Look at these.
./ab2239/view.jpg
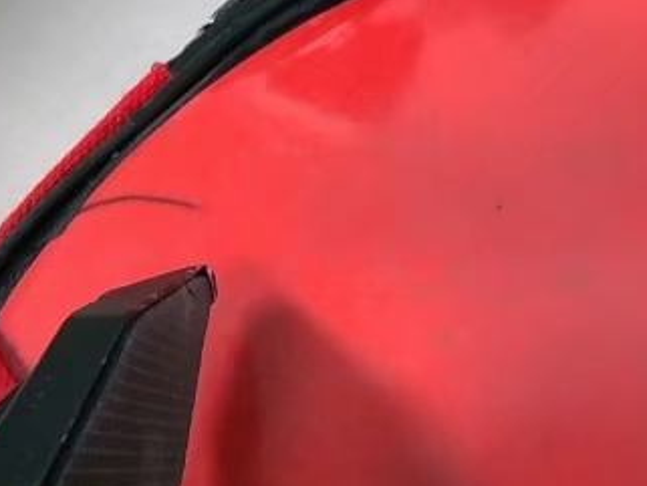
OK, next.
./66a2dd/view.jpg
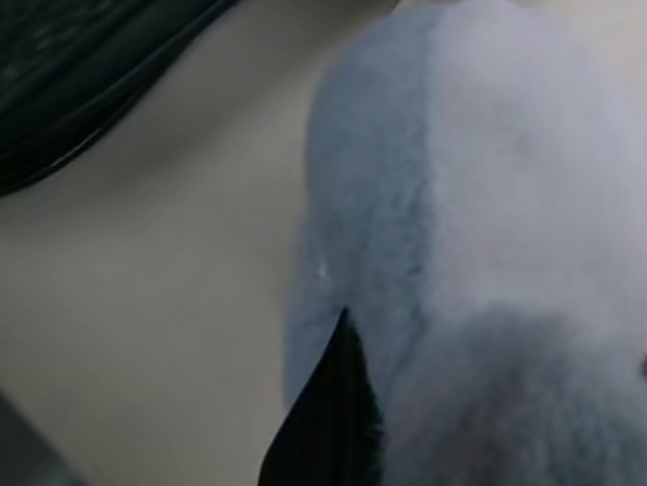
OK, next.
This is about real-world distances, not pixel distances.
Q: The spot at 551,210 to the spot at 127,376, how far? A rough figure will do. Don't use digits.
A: Twelve centimetres.
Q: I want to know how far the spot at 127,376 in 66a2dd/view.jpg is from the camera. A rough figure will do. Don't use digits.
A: Seventeen centimetres.
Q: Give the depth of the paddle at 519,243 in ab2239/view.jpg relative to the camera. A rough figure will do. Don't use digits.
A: Eleven centimetres.
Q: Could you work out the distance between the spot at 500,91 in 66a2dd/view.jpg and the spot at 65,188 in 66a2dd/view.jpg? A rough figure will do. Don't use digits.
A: Eleven centimetres.
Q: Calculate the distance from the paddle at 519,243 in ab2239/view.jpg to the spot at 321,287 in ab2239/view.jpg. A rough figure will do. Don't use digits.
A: Three centimetres.
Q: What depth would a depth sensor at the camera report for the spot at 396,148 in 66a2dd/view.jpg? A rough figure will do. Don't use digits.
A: Eight centimetres.
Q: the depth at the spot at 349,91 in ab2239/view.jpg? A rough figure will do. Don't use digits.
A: Thirteen centimetres.
